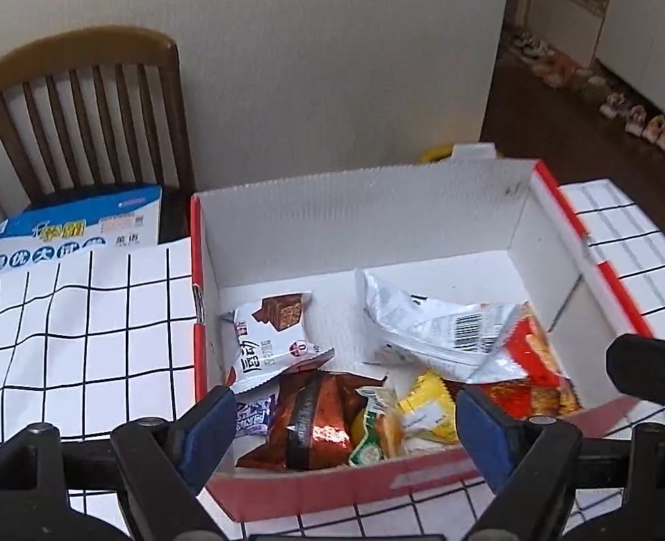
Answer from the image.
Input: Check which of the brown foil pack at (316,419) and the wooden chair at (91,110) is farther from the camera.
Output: wooden chair
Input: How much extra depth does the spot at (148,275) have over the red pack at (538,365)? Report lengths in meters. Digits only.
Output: 0.127
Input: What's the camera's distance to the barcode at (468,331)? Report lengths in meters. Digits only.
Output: 0.305
